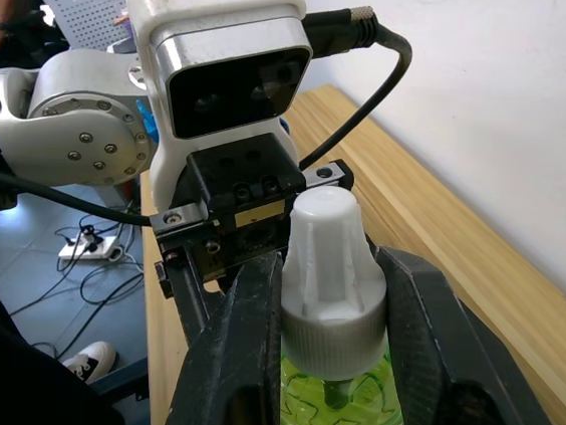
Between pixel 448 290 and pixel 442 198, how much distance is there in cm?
31.0

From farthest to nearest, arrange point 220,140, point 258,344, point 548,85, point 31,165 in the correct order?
point 548,85 > point 31,165 > point 220,140 > point 258,344

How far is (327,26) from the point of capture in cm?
11.9

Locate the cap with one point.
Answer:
[332, 284]

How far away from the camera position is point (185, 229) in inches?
5.53

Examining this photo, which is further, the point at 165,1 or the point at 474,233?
the point at 474,233

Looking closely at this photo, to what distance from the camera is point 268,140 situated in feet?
0.491

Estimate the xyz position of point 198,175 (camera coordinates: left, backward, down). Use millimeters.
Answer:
(30, -138, -13)

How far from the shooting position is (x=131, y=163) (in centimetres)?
20.7

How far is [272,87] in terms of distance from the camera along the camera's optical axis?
12.1 centimetres

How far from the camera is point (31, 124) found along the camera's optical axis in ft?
0.594

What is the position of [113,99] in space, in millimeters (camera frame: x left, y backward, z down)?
(79, -186, -53)

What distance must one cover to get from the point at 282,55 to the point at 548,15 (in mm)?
235

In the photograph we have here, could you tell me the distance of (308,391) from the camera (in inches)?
4.08

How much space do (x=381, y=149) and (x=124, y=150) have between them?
0.991ft

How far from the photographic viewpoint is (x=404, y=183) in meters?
0.384

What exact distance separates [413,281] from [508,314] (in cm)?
23.7

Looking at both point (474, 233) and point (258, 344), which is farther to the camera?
point (474, 233)
